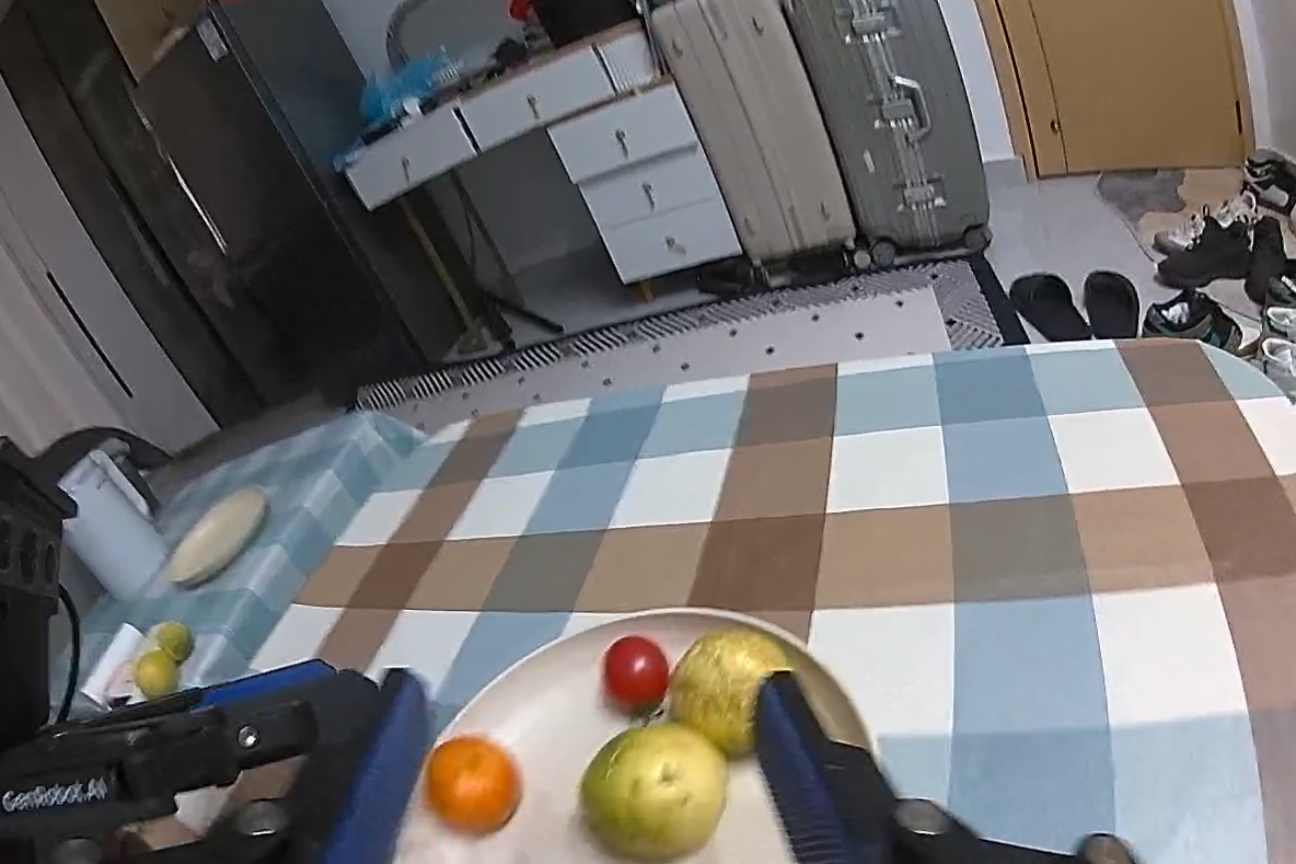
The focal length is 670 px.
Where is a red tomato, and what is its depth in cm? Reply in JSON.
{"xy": [634, 670], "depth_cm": 28.1}
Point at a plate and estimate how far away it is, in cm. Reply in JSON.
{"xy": [227, 527], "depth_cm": 89.4}
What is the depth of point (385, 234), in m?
1.932
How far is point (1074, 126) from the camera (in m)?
1.385
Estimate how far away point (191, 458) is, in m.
2.795
